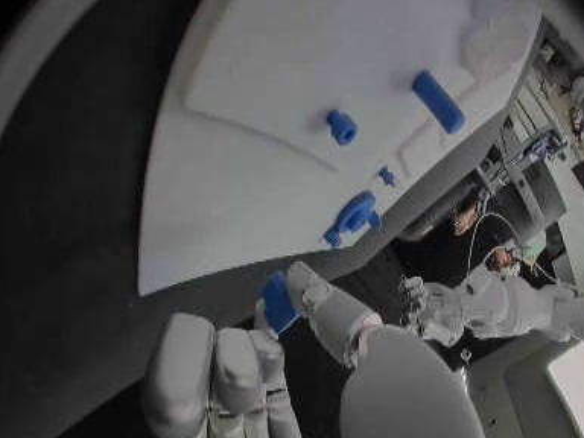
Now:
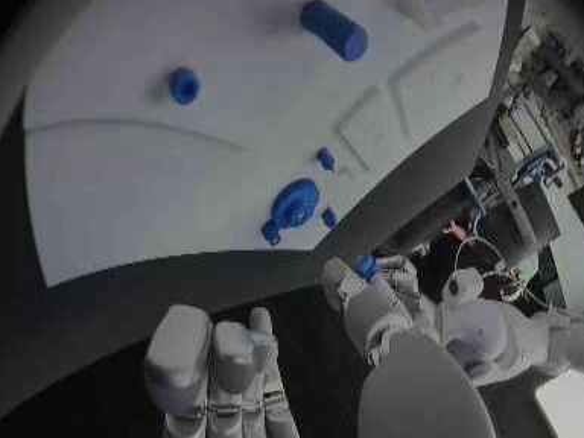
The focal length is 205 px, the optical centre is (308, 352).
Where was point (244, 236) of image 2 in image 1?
[309, 241]
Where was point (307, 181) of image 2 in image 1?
[368, 193]
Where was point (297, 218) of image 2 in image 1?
[357, 224]
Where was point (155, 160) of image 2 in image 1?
[272, 176]
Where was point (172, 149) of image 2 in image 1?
[287, 168]
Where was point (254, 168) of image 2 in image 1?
[336, 185]
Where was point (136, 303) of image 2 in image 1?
[206, 309]
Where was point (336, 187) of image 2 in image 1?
[384, 194]
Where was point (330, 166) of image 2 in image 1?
[389, 181]
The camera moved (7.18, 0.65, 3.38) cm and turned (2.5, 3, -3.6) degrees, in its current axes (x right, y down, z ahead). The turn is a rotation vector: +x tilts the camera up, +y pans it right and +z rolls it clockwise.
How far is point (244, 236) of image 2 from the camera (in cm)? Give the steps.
In image 1: (309, 241)
Lens distortion: too large to triangulate
Depth ≈ 22.4 cm
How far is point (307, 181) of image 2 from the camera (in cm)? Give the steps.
In image 1: (368, 193)
Lens distortion: too large to triangulate
Depth ≈ 19.1 cm
